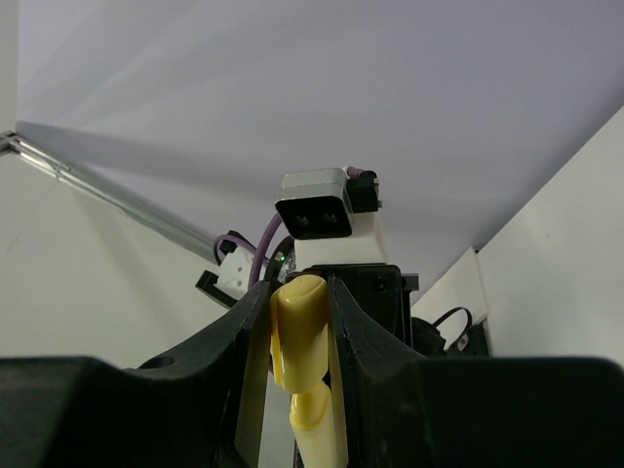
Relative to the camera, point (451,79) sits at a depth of 56.9 cm.
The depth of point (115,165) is 74.1 cm.
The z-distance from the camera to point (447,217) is 69.0 cm.
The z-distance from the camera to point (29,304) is 95.9 cm.
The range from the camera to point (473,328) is 56.2 cm.
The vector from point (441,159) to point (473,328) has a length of 27.3 cm.
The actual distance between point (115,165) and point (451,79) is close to 62.1 cm.
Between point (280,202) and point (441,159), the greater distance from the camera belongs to point (441,159).
